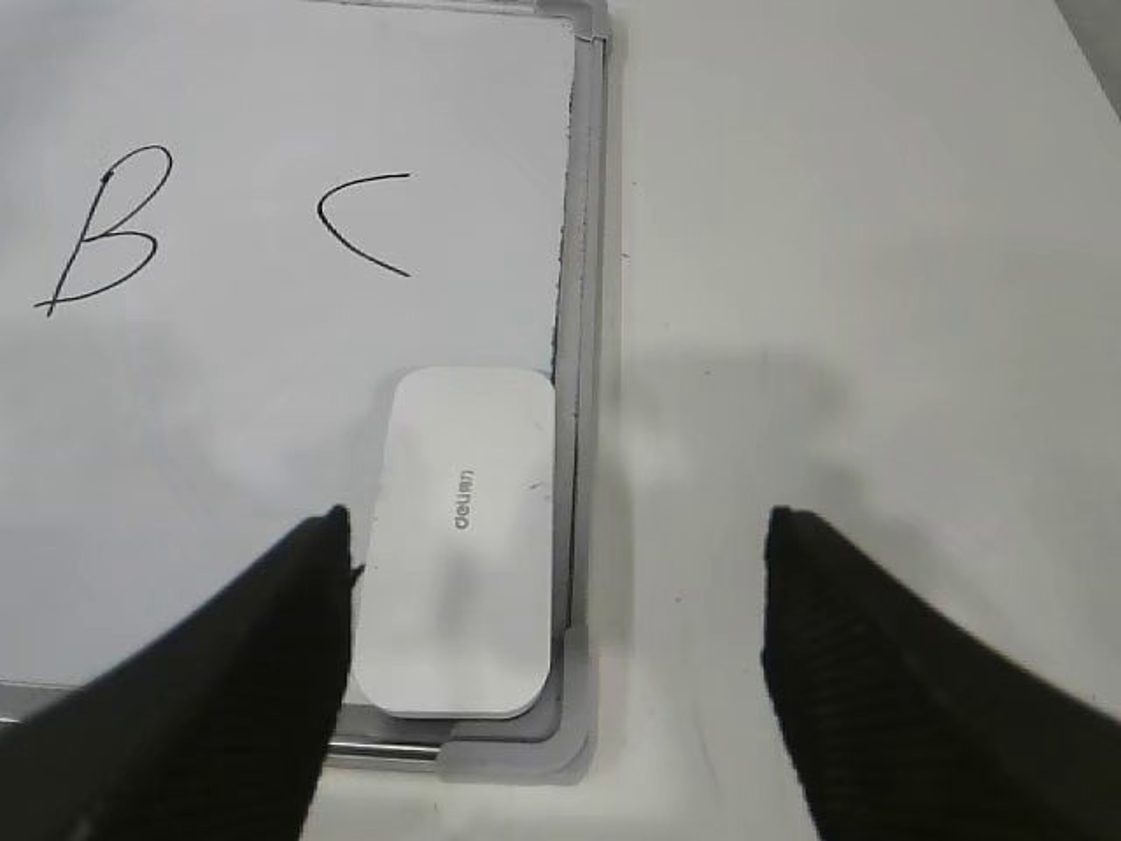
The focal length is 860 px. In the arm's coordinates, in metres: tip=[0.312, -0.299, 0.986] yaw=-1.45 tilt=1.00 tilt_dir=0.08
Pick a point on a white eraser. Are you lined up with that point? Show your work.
White eraser: at (461, 535)
Going straight down, the gripper lands at: (520, 768)
Offset right in the picture: about -0.019 m
Offset up in the picture: about 0.064 m
Picture right, in the arm's axes = (cos(yaw), sin(yaw)) = (cos(-1.45), sin(-1.45)) = (0.121, -0.993)
Picture up, in the arm's axes = (-sin(yaw), cos(yaw)) = (0.993, 0.121)
Move = offset right * picture right + offset up * picture up = -0.019 * (0.121, -0.993) + 0.064 * (0.993, 0.121) = (0.061, 0.027) m
Goal = tip + move = (0.312, -0.299) + (0.061, 0.027) = (0.373, -0.272) m
Length of the move = sqrt(0.061^2 + 0.027^2) = 0.067 m
Lined up (within 0.02 m)? 0.067 >= 0.02, so no
